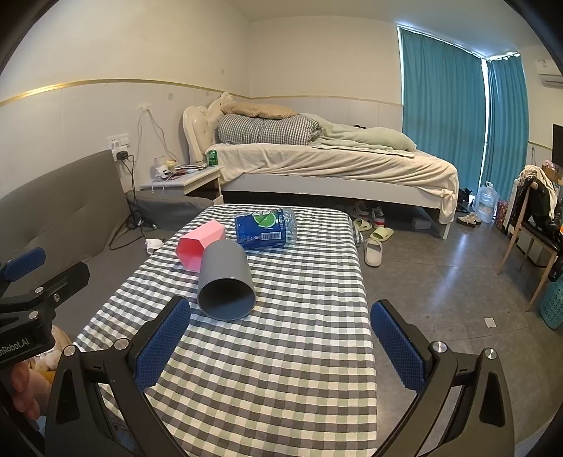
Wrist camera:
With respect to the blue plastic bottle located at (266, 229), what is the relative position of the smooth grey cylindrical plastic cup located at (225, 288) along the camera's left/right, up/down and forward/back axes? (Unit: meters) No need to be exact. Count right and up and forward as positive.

[-0.05, -0.09, -0.09]

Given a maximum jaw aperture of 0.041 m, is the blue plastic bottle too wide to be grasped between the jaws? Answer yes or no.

Yes

